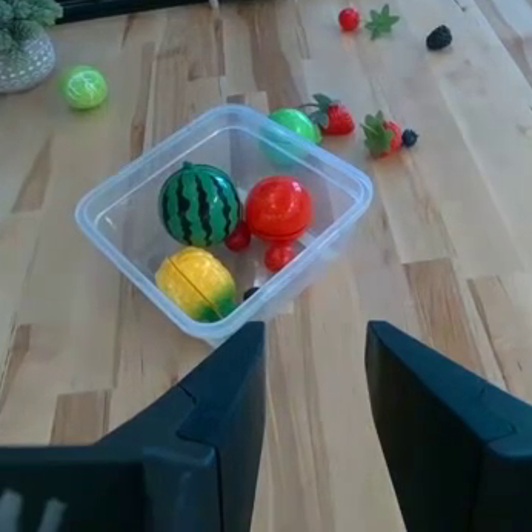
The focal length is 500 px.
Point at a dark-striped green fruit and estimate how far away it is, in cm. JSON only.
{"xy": [199, 196], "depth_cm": 36.9}
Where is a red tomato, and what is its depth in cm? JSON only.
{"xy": [349, 19], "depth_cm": 58.8}
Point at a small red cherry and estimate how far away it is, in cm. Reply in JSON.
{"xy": [277, 249], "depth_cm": 38.8}
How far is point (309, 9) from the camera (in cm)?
62.6
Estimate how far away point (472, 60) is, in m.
0.529
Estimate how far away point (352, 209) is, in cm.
33.8
